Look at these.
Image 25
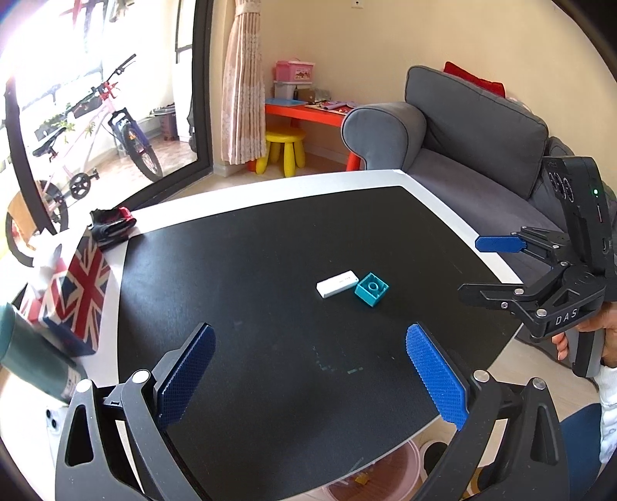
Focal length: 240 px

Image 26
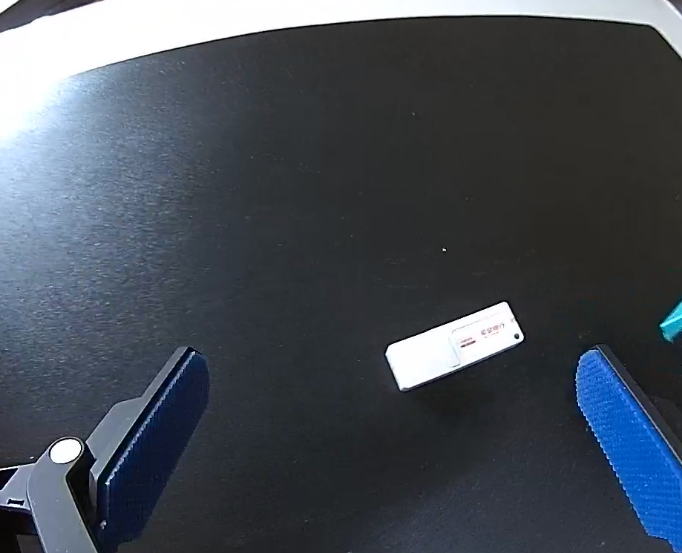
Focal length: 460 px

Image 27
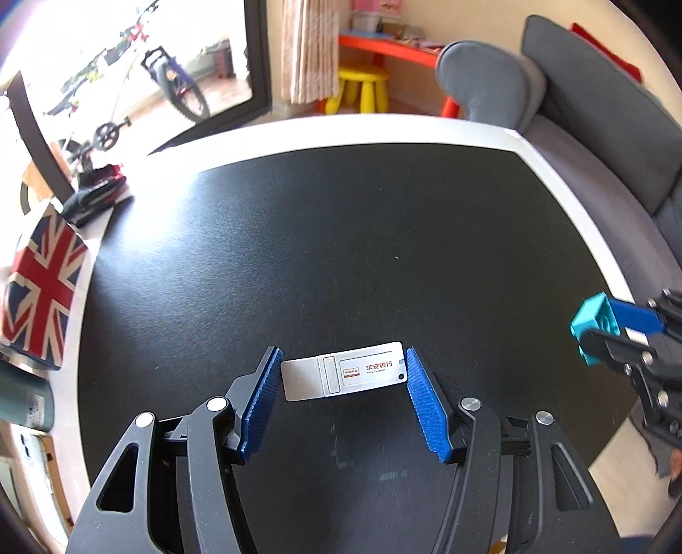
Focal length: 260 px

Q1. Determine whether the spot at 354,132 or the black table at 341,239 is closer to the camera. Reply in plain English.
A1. The black table at 341,239 sits closer.

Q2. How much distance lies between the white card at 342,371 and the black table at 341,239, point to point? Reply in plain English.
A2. It's about 137 millimetres.

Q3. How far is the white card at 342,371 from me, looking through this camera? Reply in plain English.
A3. I'd say 113 millimetres.

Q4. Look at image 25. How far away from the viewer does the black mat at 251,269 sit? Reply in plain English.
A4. It's about 330 millimetres away.

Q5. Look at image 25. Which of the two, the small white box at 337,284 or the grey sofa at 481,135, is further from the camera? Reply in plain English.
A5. The grey sofa, by depth.

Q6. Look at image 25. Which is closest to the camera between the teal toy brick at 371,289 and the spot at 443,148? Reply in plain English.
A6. The teal toy brick at 371,289, I think.

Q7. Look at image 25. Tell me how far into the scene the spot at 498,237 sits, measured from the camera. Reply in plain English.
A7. It's 190 millimetres away.

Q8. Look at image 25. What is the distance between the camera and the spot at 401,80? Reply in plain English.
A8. The depth is 1044 millimetres.

